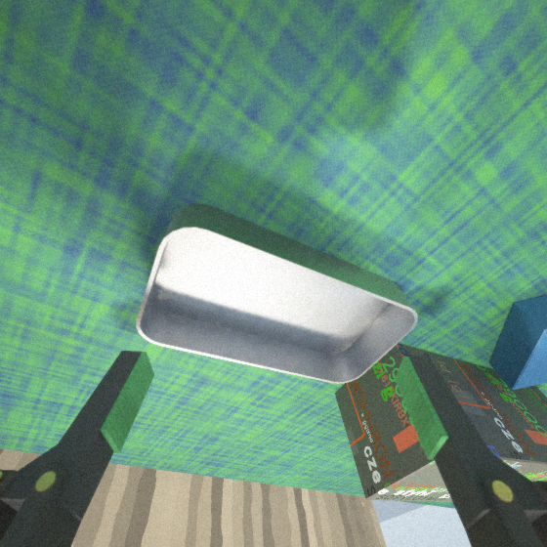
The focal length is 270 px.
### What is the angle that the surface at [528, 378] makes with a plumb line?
90°

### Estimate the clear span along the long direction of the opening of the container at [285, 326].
131 millimeters

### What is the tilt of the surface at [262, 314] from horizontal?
0°

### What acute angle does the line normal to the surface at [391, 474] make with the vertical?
90°

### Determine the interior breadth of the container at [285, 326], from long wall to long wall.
67 millimeters

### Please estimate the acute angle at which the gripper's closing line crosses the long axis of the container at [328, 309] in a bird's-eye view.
27°

